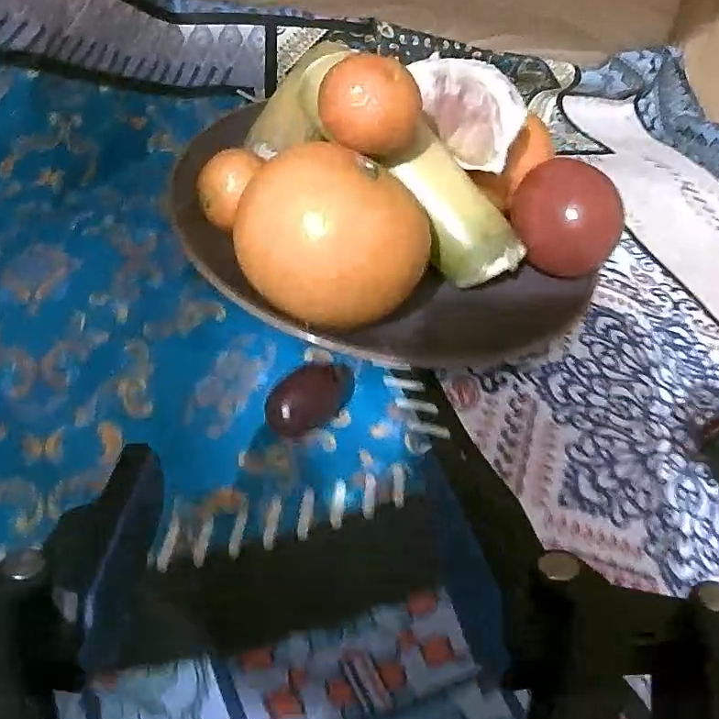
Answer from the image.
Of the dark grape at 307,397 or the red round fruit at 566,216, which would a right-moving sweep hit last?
the red round fruit

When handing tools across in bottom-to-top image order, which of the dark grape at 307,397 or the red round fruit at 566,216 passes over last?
the red round fruit

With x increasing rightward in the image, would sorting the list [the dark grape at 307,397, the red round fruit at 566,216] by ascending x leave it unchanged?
yes

